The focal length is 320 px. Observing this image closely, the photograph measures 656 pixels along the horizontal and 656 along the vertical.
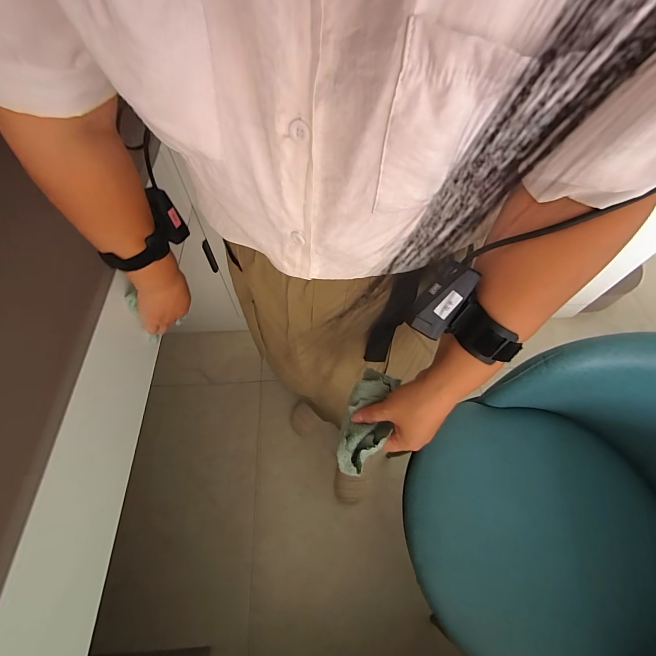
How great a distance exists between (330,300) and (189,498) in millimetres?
973

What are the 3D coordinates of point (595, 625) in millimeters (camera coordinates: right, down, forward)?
(473, 526, 569)

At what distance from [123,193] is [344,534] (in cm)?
101.6

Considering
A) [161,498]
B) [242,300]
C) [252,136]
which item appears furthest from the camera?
[161,498]

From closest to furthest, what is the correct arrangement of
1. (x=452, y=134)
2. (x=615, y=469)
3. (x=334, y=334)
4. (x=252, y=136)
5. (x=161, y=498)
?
(x=452, y=134), (x=252, y=136), (x=334, y=334), (x=615, y=469), (x=161, y=498)

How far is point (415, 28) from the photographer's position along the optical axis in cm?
12.6

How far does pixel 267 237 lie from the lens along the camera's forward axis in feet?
0.87

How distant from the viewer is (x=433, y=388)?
30.3 centimetres

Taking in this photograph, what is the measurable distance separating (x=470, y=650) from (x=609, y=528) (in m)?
0.36

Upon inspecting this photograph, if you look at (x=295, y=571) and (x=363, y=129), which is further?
(x=295, y=571)

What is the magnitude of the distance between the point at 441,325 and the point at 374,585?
931 millimetres

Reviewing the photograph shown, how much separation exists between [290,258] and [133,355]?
1.248ft

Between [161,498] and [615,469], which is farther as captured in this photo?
[161,498]

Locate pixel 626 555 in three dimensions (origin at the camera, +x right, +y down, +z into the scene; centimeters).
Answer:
(56.2, 42.8, 60.5)

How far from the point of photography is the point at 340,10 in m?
0.14

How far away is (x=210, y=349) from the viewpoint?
122.6 centimetres

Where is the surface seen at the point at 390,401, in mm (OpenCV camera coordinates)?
(65, 76, 336)

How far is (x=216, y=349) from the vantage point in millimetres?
1230

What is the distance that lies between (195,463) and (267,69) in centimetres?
115.1

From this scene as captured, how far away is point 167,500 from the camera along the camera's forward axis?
3.281 ft

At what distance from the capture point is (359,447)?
353 mm

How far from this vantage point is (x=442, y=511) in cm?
69.1

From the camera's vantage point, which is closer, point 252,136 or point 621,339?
point 252,136
